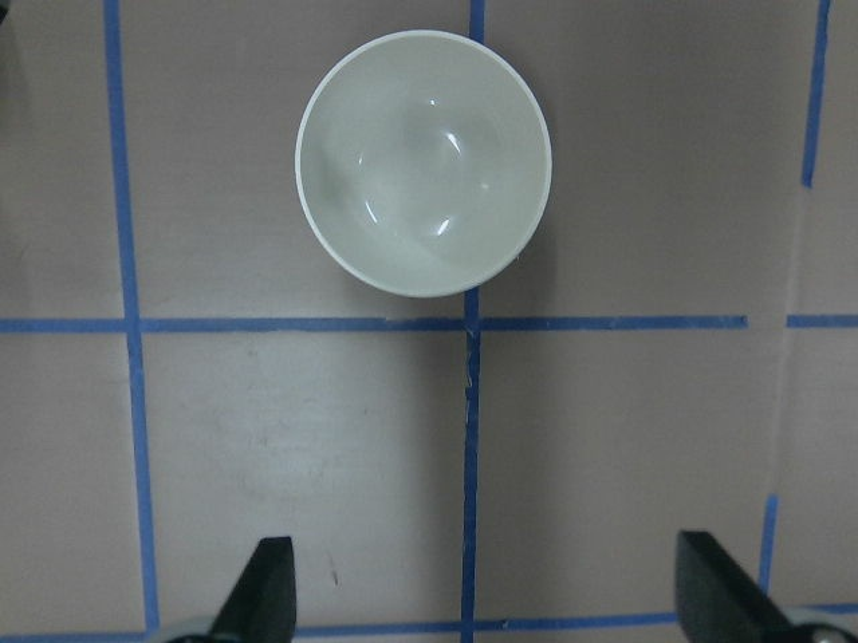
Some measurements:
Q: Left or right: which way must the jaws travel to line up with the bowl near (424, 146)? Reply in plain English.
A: For alignment with the bowl near (424, 146), the direction of travel is left.
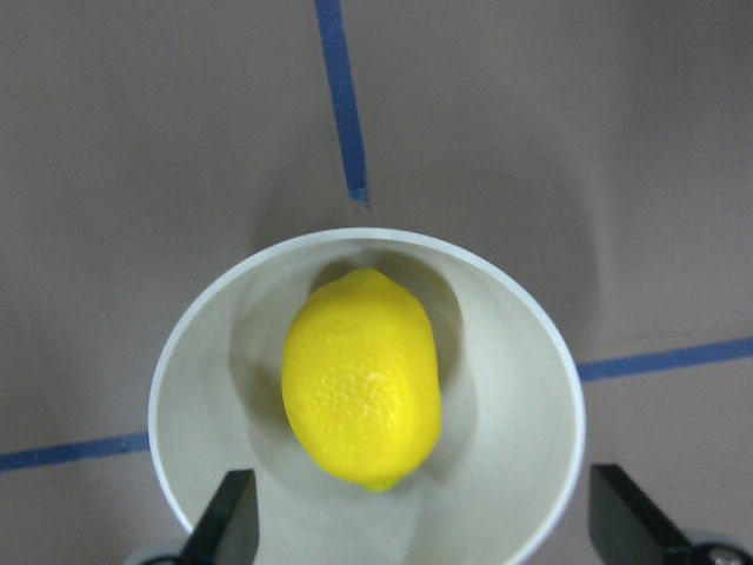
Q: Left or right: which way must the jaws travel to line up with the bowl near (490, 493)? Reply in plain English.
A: For alignment with the bowl near (490, 493), the direction of travel is right.
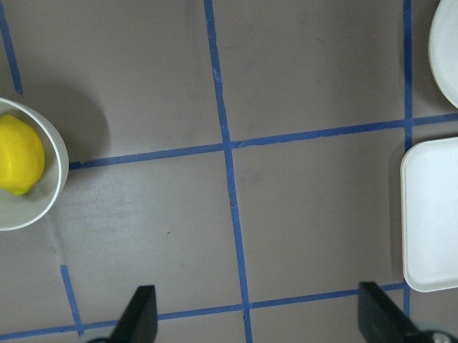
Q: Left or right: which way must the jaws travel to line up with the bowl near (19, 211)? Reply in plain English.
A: For alignment with the bowl near (19, 211), the direction of travel is left.
